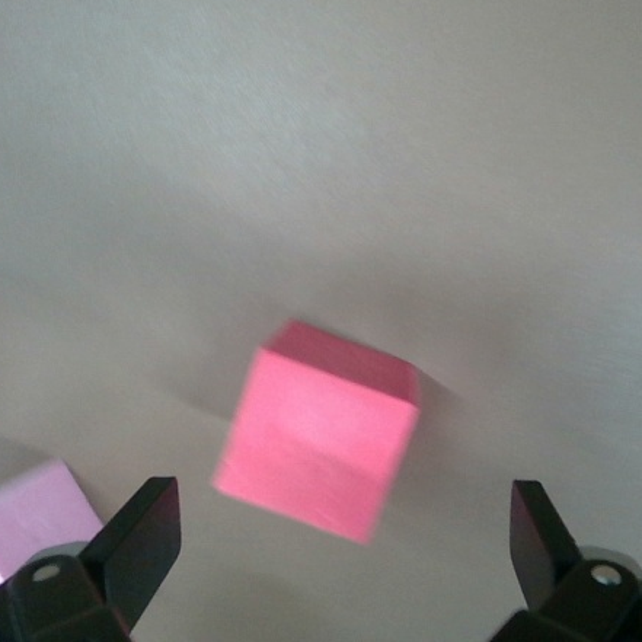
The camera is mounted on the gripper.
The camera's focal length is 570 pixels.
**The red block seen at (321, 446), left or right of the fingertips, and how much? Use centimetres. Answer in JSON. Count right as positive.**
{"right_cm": -1.2}

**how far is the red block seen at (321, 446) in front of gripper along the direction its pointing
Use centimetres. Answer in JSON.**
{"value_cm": 4.8}

